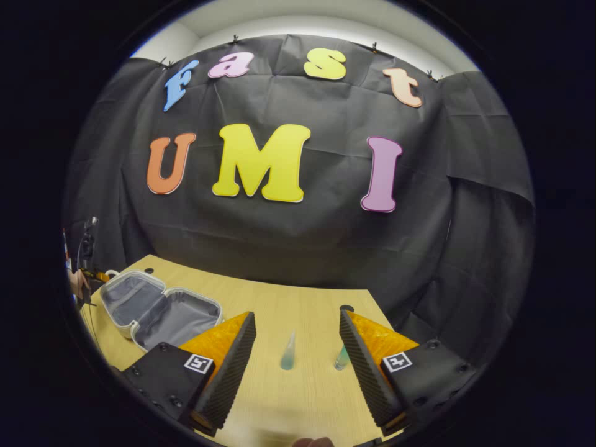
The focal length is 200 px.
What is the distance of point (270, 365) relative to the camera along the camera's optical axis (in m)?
0.378

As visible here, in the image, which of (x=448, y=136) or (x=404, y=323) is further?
(x=404, y=323)

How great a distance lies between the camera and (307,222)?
0.749m

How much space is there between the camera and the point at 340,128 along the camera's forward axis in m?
0.693

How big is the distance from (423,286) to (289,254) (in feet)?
2.313

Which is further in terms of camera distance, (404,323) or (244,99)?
(404,323)

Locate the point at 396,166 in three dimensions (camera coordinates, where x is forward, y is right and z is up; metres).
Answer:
(0.717, 0.387, 0.264)

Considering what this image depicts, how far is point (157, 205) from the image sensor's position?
765 millimetres

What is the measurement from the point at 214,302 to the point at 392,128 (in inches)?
37.18

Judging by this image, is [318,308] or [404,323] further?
[404,323]

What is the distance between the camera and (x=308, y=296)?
747mm

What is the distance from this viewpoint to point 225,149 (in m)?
0.718

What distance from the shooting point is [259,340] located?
0.468 m

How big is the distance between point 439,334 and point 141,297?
4.285 ft

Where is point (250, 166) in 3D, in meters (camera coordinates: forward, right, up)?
(0.728, -0.175, 0.246)

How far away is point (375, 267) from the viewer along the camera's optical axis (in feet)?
2.630

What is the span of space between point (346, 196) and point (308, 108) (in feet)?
1.385

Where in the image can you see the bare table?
(303,397)
